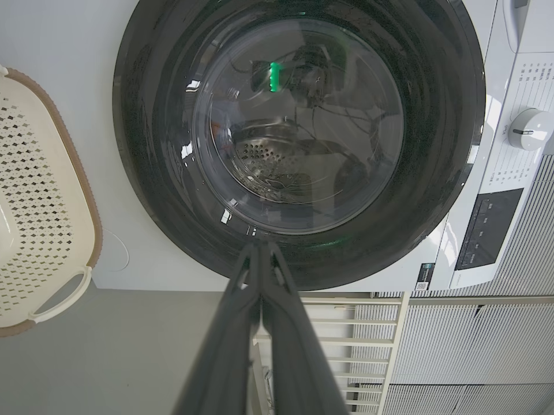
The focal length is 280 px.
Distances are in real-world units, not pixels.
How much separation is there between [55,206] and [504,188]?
653 millimetres

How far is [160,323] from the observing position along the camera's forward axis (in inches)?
33.72

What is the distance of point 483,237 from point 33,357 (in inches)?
28.93

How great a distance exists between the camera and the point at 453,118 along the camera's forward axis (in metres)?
0.323

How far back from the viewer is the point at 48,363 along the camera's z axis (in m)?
0.462

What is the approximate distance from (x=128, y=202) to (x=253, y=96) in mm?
265

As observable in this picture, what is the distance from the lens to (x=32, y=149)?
1.219 ft

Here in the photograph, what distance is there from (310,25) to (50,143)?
379 millimetres

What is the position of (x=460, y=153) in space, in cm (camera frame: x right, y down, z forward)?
(21.7, -6.4, 33.3)

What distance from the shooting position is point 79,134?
0.397 metres

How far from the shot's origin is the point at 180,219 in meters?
0.408

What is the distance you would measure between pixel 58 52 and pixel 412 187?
1.635 ft

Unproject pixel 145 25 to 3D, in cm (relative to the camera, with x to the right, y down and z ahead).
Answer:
(-14.6, -20.3, 29.8)

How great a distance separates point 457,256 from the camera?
0.435 metres

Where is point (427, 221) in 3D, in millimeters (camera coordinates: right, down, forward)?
(193, 19, 365)

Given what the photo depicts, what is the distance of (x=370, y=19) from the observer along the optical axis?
1.000ft

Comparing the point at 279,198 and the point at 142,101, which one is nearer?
the point at 142,101

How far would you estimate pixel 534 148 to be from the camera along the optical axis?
352 mm

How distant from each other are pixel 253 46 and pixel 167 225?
0.273 m

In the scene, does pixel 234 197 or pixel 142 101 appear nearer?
pixel 142 101
